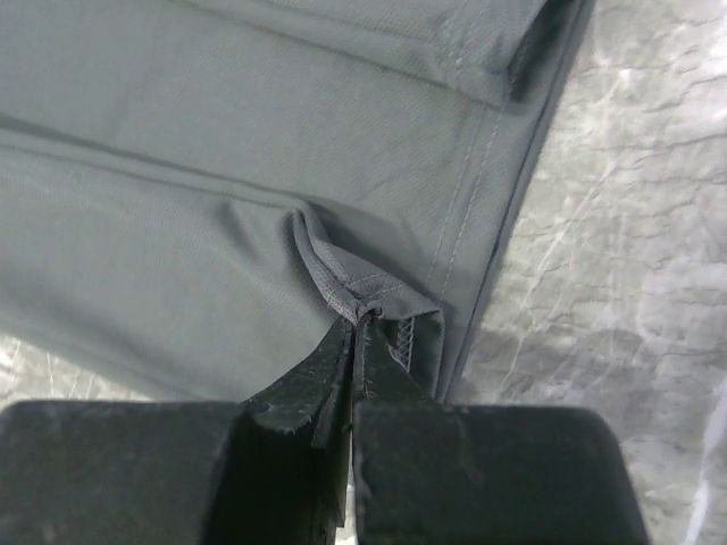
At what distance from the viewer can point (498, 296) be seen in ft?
0.532

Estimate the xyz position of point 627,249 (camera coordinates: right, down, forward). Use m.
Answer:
(0.085, -0.007, 0.148)

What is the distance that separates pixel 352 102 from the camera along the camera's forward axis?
0.166m

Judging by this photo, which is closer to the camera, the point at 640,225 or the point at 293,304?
the point at 640,225

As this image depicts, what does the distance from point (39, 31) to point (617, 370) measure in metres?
0.280

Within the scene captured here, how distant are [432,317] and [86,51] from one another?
18.9 cm

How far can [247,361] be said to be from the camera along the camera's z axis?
19.6cm

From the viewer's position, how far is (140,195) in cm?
19.8

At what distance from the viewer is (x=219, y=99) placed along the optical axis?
0.180 meters

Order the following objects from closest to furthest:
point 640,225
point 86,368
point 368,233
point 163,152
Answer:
point 640,225 → point 368,233 → point 163,152 → point 86,368

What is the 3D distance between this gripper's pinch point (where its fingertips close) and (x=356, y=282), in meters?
0.016

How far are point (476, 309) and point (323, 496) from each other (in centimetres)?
11.2

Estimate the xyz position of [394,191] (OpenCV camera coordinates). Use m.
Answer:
(0.008, -0.029, 0.166)

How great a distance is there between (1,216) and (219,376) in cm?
14.4

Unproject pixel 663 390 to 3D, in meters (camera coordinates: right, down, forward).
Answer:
(0.100, 0.041, 0.152)

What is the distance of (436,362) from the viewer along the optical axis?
168mm

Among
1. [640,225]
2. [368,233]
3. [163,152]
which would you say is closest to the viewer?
[640,225]

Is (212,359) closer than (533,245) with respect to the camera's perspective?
No

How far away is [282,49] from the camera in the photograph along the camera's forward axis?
0.170 m

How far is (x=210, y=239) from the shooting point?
191mm

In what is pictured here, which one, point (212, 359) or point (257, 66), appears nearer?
point (257, 66)

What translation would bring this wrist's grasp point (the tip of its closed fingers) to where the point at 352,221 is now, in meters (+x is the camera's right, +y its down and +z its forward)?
(-0.002, -0.037, 0.023)

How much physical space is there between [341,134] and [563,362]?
11.7cm

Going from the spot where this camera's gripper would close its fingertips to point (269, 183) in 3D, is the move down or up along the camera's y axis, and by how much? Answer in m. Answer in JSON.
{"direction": "up", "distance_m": 0.053}

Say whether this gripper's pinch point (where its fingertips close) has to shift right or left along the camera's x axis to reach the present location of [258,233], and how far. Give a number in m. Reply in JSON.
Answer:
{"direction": "left", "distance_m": 0.042}

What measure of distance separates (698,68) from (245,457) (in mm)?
166

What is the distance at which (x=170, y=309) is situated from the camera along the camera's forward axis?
0.668 feet
